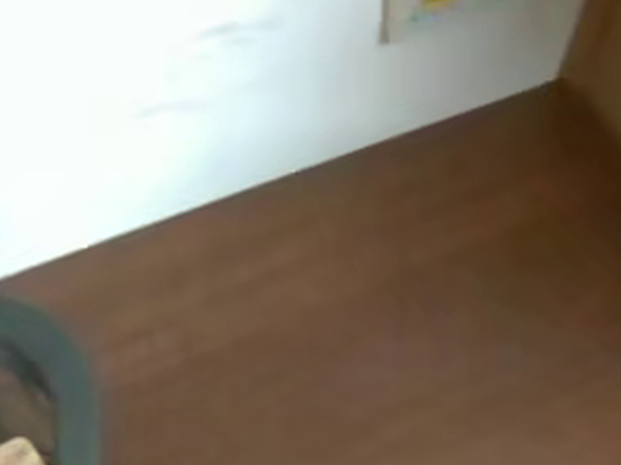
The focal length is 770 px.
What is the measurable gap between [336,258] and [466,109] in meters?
0.24

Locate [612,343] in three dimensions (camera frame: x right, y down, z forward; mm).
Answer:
(268, 98, 651)

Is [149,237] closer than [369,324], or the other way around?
[369,324]

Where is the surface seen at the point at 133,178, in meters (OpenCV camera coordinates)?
(-0.152, -0.046, 0.690)

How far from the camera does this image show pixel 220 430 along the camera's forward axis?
61.6 centimetres

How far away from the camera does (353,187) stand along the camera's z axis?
0.76 meters

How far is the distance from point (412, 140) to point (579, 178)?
176mm

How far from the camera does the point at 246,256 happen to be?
2.355ft

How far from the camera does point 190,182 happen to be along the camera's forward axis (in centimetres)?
72.7

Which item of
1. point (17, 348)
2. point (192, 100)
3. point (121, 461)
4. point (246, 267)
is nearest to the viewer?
point (17, 348)

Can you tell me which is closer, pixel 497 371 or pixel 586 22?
pixel 497 371

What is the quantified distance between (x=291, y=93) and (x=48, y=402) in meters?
0.40

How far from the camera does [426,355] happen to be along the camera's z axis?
650 millimetres

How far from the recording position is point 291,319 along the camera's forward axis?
0.68m

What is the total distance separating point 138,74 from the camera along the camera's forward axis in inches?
24.01

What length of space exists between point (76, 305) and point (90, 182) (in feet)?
0.36

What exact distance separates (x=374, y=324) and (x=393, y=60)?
0.24 meters

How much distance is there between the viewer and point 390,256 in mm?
713

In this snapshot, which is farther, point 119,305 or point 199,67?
point 119,305

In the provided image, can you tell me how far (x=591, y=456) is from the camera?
1.940 feet

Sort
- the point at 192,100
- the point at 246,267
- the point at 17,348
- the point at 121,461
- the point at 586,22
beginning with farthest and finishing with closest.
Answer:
the point at 586,22 → the point at 246,267 → the point at 192,100 → the point at 121,461 → the point at 17,348

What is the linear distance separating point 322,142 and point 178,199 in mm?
149

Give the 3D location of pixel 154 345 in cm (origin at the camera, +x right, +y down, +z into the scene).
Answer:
(-13.2, 9.8, 66.5)
